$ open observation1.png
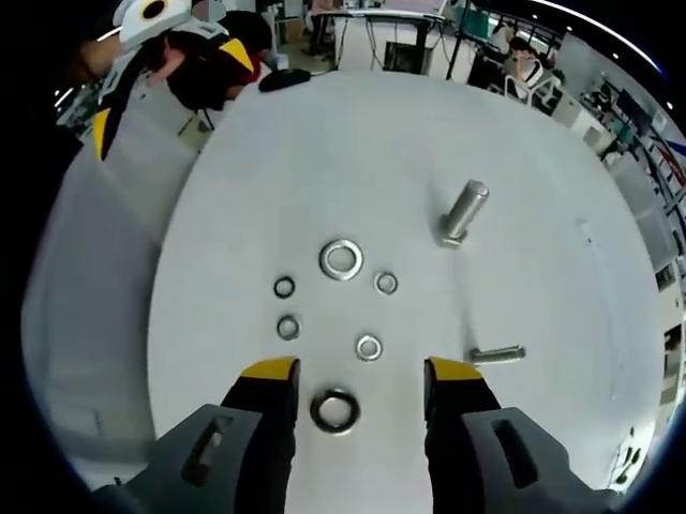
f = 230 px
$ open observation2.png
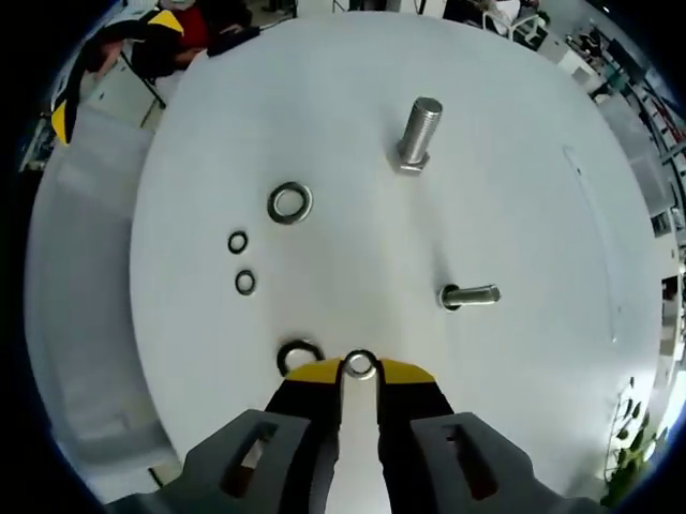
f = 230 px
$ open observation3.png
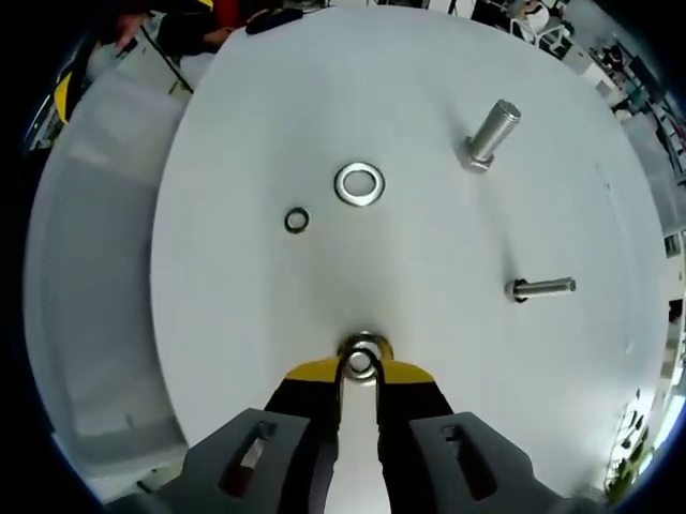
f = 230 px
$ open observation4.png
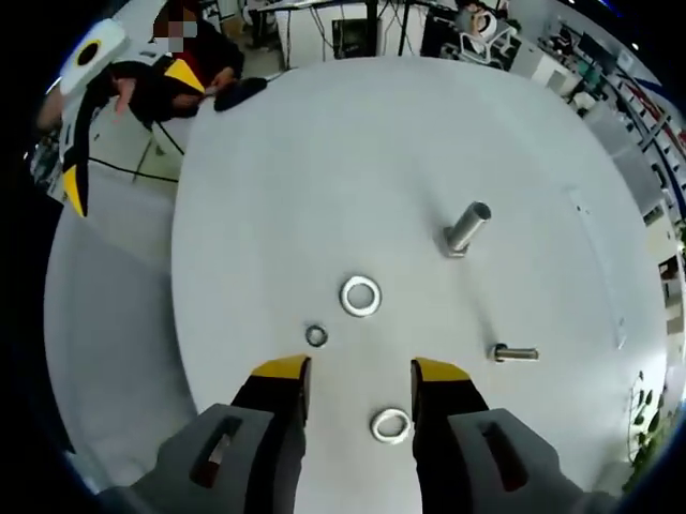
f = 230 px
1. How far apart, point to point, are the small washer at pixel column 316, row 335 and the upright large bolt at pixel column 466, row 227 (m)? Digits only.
0.152
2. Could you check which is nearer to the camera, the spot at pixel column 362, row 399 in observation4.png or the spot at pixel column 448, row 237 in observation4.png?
spot at pixel column 362, row 399 in observation4.png
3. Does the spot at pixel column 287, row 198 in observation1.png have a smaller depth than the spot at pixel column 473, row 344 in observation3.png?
no
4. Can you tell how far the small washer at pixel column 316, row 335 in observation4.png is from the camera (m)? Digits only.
0.185
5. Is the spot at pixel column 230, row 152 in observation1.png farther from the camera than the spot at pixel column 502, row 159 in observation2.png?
yes
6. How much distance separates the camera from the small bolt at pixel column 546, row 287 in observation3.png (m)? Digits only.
0.101
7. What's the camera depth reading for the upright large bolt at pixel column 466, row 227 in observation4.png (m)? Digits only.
0.162
